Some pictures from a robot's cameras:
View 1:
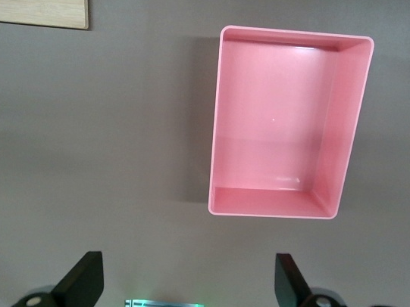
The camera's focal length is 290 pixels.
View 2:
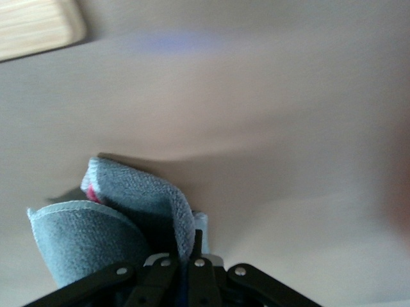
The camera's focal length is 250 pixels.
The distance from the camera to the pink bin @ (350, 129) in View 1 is 19.4 inches.
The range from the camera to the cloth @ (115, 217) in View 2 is 5.9 inches.
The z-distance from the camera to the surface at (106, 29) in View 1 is 20.8 inches.
